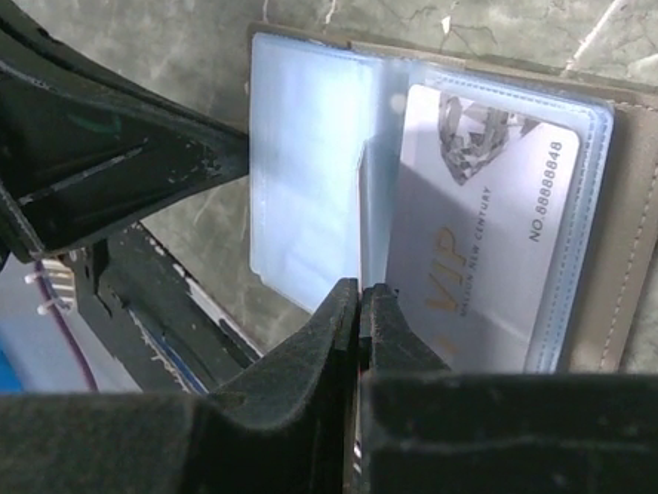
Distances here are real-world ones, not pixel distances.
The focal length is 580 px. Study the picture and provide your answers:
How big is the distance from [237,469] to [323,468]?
21 mm

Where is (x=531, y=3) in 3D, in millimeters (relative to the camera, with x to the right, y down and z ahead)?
(50, -60, 137)

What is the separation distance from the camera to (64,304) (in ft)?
1.60

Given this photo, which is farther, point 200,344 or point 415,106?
point 200,344

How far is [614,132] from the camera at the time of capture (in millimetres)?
129

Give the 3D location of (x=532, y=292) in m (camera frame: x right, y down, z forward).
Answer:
(0.050, 0.011, 0.140)

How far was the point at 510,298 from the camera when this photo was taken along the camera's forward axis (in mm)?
145

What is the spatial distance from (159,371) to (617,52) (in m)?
0.32

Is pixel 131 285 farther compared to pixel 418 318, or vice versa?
pixel 131 285

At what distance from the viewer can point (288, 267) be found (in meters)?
0.22

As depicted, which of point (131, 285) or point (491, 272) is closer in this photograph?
point (491, 272)

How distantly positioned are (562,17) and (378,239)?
8.4 centimetres

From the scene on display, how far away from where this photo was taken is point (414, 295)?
171 mm

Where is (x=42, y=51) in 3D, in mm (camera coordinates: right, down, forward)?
(-95, -65, 199)

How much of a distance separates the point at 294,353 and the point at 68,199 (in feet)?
0.47

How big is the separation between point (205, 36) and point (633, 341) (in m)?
0.20

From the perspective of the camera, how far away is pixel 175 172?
218 mm

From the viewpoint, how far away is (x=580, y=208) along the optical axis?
0.13 metres

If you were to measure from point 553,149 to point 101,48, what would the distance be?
0.29 m

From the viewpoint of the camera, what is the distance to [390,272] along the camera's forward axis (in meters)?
0.18

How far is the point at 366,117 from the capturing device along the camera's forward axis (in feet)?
0.57

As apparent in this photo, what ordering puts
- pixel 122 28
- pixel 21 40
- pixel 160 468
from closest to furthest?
pixel 160 468
pixel 21 40
pixel 122 28

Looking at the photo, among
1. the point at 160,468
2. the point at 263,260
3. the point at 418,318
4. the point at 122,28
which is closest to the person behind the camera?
the point at 160,468
